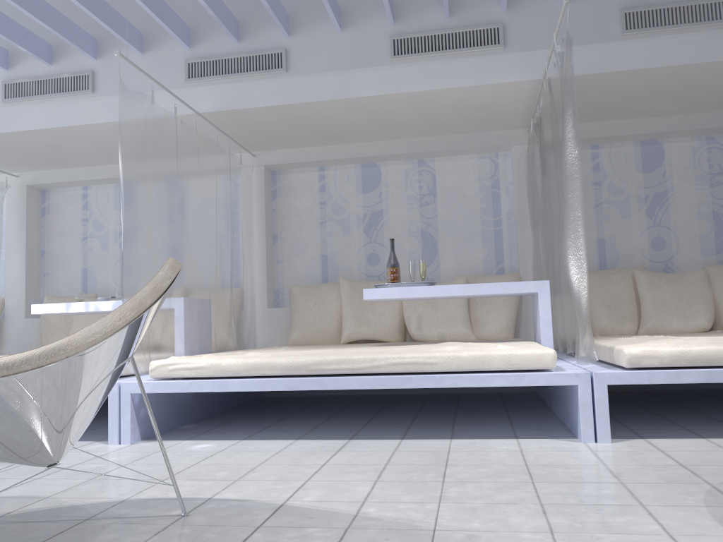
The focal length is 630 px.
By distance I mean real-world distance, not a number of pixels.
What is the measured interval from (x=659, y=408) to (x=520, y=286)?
3.48 ft

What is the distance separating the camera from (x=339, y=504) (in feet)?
6.18

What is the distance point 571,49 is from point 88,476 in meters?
2.66

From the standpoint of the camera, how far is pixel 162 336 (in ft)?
11.7

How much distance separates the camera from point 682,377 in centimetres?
261

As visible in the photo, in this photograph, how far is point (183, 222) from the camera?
3.84m

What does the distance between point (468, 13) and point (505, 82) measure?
0.51 m

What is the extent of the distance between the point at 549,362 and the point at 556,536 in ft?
4.20

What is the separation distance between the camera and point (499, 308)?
462 cm

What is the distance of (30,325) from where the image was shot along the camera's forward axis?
5.43 m

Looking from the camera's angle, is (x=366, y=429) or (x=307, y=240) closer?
(x=366, y=429)

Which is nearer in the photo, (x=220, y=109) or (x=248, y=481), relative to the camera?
(x=248, y=481)

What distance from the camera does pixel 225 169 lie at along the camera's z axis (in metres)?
4.61

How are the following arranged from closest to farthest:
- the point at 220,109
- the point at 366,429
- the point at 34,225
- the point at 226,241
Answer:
the point at 366,429
the point at 220,109
the point at 226,241
the point at 34,225

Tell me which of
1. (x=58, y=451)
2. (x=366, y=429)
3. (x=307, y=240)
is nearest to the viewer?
(x=58, y=451)

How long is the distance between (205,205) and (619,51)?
2.77m

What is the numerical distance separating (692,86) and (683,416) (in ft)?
7.06

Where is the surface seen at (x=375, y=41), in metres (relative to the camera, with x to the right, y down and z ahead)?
(0.09, -1.48, 4.04)

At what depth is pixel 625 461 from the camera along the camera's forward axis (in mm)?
2298

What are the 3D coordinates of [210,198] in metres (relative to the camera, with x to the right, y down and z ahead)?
(-1.03, -0.49, 4.25)

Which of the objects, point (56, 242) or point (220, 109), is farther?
point (56, 242)

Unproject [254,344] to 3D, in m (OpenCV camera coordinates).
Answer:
(-0.84, 0.58, 4.93)

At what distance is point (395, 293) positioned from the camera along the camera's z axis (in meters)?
3.66
